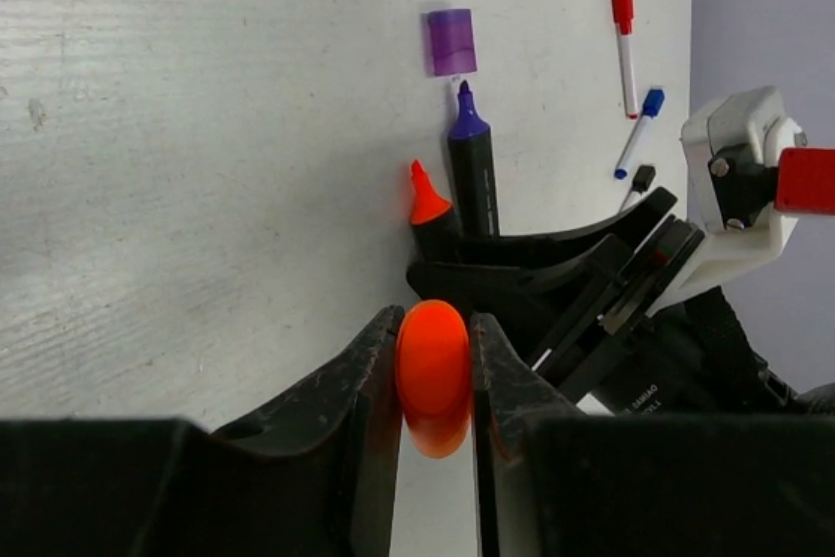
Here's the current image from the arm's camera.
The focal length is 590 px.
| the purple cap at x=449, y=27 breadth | 21 millimetres |
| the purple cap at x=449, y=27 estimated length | 30 millimetres |
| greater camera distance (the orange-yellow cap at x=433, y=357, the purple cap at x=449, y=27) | The purple cap |
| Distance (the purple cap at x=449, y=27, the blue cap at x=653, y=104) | 302 millimetres |
